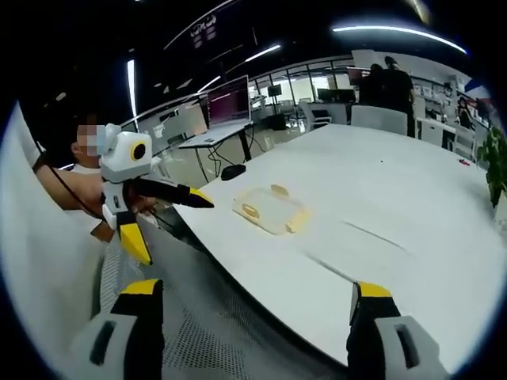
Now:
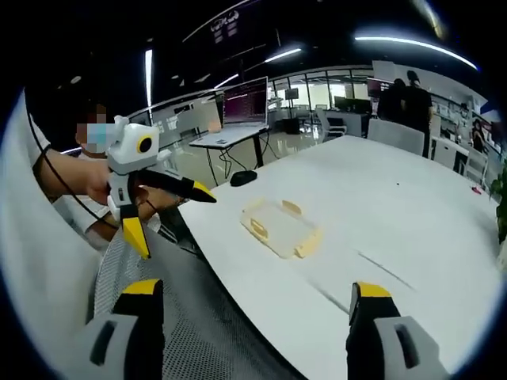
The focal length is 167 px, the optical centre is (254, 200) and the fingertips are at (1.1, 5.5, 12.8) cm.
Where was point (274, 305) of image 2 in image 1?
[271, 278]
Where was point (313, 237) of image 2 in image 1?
[301, 214]
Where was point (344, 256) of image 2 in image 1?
[334, 227]
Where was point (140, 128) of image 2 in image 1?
[132, 135]
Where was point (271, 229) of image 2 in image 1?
[261, 210]
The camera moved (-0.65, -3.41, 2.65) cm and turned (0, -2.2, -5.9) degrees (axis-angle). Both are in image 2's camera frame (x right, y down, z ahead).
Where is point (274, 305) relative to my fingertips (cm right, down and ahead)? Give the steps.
In image 1: (271, 278)
Lens distortion: too large to triangulate
Estimated depth ≈ 21.7 cm
Right of the camera ≈ 3.1 cm
Down from the camera ≈ 16.1 cm
From the fingertips = (right, down, depth) − fingertips = (3.1, 16.1, 21.7) − (1.1, 5.5, 12.8) = (2.0, 10.6, 8.9) cm
Between the fingers? no
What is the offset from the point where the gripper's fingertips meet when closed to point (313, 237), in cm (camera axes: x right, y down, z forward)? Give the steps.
In image 1: (301, 214)
Lens distortion: too large to triangulate
Estimated depth ≈ 31.8 cm
Right of the camera ≈ 11.9 cm
Down from the camera ≈ 7.5 cm
From the fingertips = (right, down, depth) − fingertips = (11.9, 7.5, 31.8) − (1.1, 5.5, 12.8) = (10.8, 2.0, 19.0) cm
Between the fingers? no
